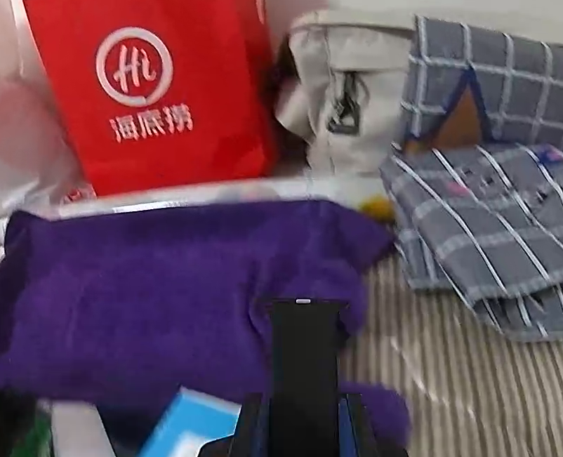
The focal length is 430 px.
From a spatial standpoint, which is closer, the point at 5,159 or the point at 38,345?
the point at 38,345

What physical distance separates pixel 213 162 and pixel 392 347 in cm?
27.7

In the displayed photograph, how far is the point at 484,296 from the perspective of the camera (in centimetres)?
22.8

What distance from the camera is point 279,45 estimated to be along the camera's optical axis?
439mm

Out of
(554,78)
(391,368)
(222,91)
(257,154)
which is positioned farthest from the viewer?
(257,154)

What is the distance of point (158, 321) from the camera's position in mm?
327

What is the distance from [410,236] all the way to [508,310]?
0.095 metres

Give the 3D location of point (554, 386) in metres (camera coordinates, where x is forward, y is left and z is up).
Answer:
(0.232, -0.183, -0.099)

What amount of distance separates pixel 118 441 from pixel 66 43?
38.8cm

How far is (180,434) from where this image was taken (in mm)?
186

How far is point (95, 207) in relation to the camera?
1.408ft

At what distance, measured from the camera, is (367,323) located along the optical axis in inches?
11.93

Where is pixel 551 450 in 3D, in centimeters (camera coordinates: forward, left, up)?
(19.8, -16.4, -12.8)

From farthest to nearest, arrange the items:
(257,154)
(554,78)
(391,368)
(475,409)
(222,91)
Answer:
1. (257,154)
2. (222,91)
3. (554,78)
4. (391,368)
5. (475,409)

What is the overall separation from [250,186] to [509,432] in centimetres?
30.0

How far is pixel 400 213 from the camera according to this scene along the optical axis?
33.6cm

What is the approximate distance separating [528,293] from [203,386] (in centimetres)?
23.1

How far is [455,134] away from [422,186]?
0.268ft

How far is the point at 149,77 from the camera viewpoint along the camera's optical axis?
1.340 ft

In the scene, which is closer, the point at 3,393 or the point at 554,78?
the point at 3,393

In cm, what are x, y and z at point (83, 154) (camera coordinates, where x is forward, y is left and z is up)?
(47.9, 23.7, 9.6)

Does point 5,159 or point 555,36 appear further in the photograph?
point 5,159

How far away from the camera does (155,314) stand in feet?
1.096
